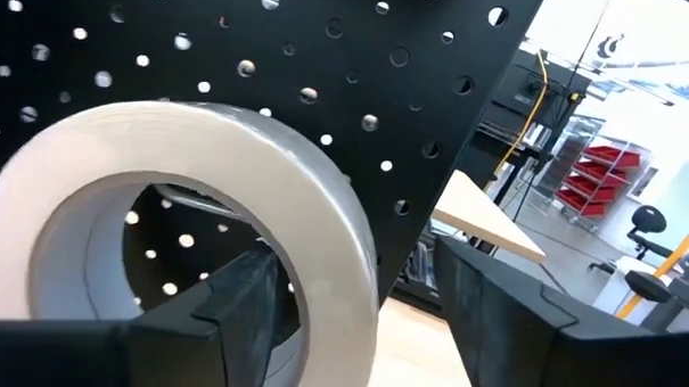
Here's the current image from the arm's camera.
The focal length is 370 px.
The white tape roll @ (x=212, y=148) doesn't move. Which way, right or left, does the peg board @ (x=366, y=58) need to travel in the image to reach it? left
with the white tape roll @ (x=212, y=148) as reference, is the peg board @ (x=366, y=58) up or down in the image up
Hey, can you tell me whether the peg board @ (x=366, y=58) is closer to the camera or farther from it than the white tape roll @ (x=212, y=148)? farther
